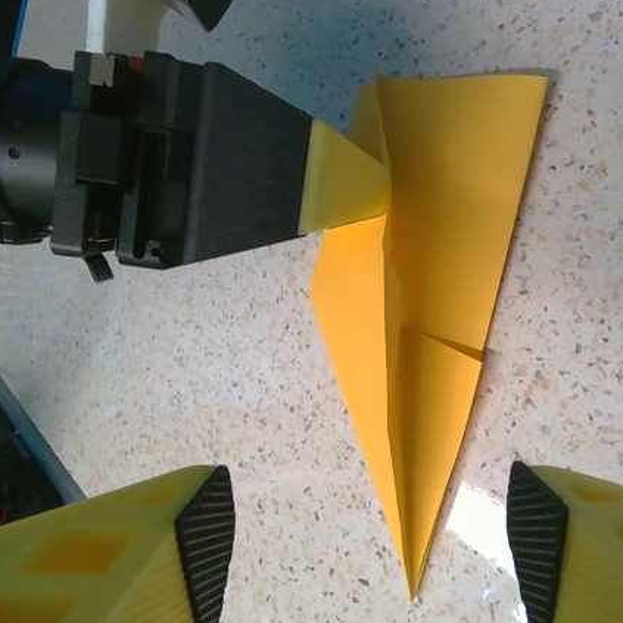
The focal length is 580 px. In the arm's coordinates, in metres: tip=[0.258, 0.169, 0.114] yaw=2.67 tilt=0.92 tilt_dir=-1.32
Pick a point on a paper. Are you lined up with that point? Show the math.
Paper: pixel (405, 282)
Spot straight below the gripper: (605, 442)
Offset right in the picture ≈ -0.072 m
Offset up in the picture ≈ 0.058 m
Picture right, in the arm's axes = (cos(yaw), sin(yaw)) = (cos(2.67), sin(2.67)) = (-0.891, 0.454)
Picture up, in the arm's axes = (-sin(yaw), cos(yaw)) = (-0.454, -0.891)
Move = offset right · picture right + offset up · picture up = -0.072 · (-0.891, 0.454) + 0.058 · (-0.454, -0.891) = (0.038, -0.084) m
Target = tip + move = (0.258, 0.169) + (0.038, -0.084) = (0.296, 0.085) m
Length of the move = √(0.038² + (-0.084)²) = 0.092 m
Lined up (within 0.02 m)? 0.092 ≥ 0.02, so no
